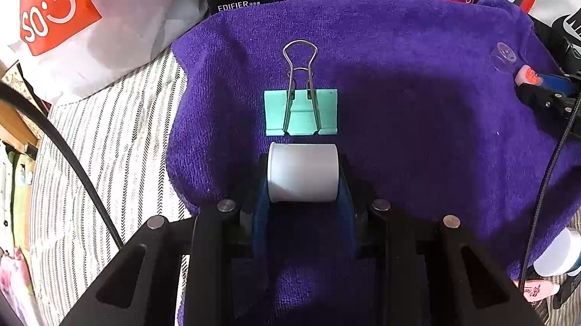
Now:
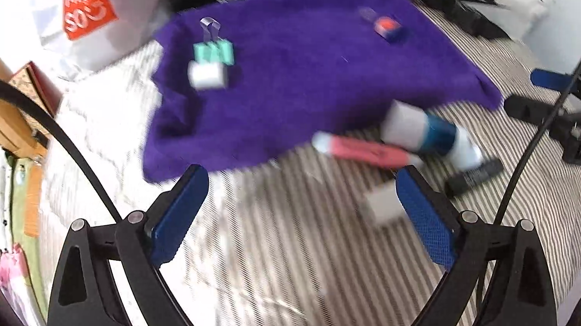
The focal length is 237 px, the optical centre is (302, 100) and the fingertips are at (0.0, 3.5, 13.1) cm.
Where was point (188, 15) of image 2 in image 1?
[238, 16]
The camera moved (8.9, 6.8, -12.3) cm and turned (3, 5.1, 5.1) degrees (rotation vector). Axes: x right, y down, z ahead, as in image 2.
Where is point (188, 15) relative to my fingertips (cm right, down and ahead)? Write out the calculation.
Same point in image 1: (238, 16)
Lens distortion: too large to triangulate
Estimated depth ~ 27.7 cm
Right of the camera ~ -15.3 cm
Down from the camera ~ -11.5 cm
From the fingertips = (right, down, depth) - fingertips = (-15.3, -11.5, 27.7) - (0.0, 3.5, 13.1) = (-15.3, -15.0, 14.6) cm
Would the fingertips close on that exact spot? no
